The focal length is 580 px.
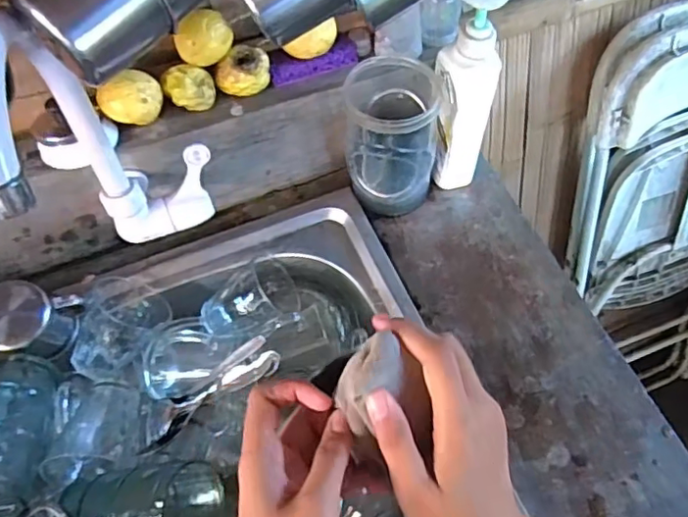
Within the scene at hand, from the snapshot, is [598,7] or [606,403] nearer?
[606,403]

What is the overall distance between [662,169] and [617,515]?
59.3 centimetres

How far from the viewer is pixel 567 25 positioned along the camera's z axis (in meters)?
0.758

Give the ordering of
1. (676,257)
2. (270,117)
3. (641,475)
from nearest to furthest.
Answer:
1. (641,475)
2. (270,117)
3. (676,257)

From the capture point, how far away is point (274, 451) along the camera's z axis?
0.310 metres

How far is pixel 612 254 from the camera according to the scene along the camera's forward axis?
97.1 centimetres

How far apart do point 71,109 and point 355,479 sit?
0.351 meters

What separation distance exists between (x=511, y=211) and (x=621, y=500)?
0.328 m

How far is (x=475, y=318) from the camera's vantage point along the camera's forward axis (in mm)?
592

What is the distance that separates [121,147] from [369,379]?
408mm

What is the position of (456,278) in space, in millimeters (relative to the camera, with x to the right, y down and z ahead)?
(124, 21, 622)

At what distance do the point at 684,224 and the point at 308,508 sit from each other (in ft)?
3.008

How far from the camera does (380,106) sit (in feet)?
2.097

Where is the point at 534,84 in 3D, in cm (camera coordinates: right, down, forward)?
(27.3, -24.7, 80.0)

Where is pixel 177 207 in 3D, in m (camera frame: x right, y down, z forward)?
(-0.156, -0.049, 0.572)

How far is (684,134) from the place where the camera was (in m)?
0.866

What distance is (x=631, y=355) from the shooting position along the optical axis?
1406 mm

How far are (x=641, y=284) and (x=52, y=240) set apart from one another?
952mm

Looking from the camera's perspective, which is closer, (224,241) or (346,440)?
(346,440)

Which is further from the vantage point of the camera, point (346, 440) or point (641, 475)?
point (641, 475)

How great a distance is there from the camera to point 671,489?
19.35 inches

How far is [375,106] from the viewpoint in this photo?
2.090 feet

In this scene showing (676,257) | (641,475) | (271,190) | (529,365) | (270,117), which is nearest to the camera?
(641,475)
